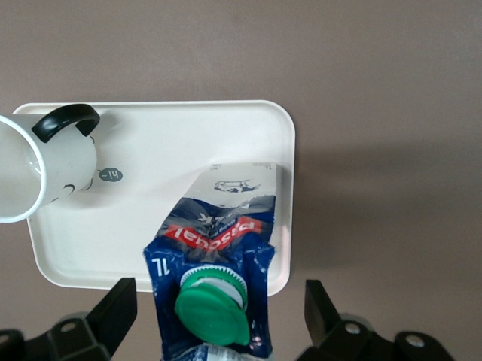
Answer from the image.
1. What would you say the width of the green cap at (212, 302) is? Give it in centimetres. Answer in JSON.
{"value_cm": 3.0}
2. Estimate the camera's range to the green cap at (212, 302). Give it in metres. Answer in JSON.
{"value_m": 0.118}
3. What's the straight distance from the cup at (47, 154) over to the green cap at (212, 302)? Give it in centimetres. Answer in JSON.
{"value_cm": 21.6}
